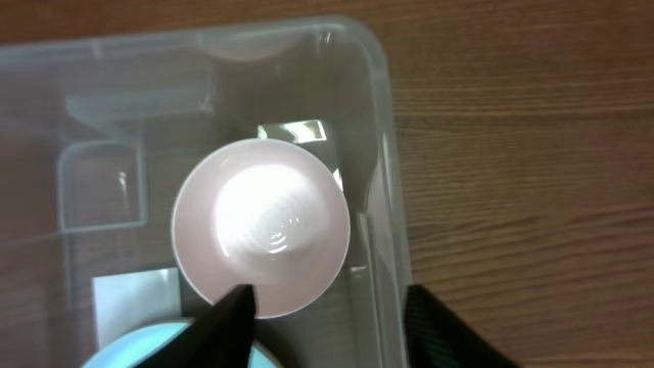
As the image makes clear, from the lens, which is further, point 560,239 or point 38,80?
point 560,239

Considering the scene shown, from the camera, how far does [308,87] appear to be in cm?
21.8

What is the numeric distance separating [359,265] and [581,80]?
0.263 meters

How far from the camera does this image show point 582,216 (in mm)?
289

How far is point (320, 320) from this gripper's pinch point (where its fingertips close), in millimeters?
204

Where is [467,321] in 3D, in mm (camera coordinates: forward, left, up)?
(282, -123, -119)

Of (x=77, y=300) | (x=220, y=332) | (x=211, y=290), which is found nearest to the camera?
(x=220, y=332)

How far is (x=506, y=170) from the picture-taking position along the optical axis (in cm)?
29.2

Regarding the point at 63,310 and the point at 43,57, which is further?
the point at 63,310

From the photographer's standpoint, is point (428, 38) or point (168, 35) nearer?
point (168, 35)

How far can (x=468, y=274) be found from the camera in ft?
0.934

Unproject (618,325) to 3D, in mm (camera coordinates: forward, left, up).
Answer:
(282, -252, -122)

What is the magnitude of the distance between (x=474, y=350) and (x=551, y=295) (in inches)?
11.40

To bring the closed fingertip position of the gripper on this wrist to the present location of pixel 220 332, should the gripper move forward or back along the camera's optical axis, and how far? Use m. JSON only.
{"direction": "back", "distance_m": 0.027}

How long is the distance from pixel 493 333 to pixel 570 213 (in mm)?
126

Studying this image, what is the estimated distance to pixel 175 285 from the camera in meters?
0.279

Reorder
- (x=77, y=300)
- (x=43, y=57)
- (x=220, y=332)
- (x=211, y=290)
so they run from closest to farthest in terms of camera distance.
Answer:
(x=220, y=332)
(x=43, y=57)
(x=211, y=290)
(x=77, y=300)

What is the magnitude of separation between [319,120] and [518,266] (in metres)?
0.214

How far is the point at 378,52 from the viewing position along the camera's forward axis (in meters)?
0.163

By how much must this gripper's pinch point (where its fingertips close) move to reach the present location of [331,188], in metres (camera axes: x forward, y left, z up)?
(0.136, -0.005, 0.031)

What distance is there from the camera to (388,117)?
0.162 metres

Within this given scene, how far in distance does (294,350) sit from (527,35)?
1.148 feet

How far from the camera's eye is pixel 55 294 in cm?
28.3

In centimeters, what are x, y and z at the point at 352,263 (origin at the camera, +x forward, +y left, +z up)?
(28.5, -2.4, -6.9)

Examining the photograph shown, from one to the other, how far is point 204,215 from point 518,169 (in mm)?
265

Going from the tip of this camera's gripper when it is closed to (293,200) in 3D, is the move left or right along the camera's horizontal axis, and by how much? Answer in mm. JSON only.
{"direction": "left", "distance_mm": 21}

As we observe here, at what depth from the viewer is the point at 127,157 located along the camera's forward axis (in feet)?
0.942
